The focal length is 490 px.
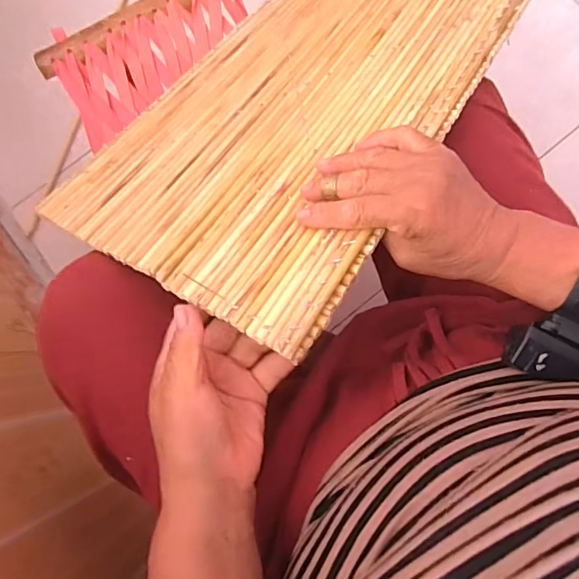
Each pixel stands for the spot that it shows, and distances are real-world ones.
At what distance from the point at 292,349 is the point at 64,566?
31.5cm

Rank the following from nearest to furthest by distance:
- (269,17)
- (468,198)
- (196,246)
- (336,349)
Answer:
(468,198)
(196,246)
(336,349)
(269,17)

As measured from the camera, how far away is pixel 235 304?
334 mm

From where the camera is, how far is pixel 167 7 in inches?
23.19

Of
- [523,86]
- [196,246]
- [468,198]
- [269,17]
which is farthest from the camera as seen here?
[523,86]

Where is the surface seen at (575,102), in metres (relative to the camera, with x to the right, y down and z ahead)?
(0.496, -0.323, 0.799)

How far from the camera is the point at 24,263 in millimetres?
837

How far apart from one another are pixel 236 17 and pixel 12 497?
0.559 m

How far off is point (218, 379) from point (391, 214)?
0.536 feet

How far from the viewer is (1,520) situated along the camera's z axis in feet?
1.452

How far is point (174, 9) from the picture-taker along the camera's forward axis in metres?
0.588

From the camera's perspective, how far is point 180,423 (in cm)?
29.5

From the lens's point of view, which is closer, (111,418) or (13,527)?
(111,418)

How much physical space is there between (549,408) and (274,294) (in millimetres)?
179

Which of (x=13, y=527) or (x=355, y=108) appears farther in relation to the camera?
(x=13, y=527)

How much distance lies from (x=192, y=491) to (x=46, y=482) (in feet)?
0.966

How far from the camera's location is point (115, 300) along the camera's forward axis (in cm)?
40.5

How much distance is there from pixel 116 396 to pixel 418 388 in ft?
0.762

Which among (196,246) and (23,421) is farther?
(23,421)

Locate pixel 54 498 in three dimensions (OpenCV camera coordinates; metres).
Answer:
(-0.224, 0.200, 0.503)

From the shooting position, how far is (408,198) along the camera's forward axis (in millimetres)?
303

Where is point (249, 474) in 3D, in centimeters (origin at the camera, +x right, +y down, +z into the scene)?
(-2.3, 11.6, 31.7)

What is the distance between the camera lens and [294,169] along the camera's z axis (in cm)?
38.7
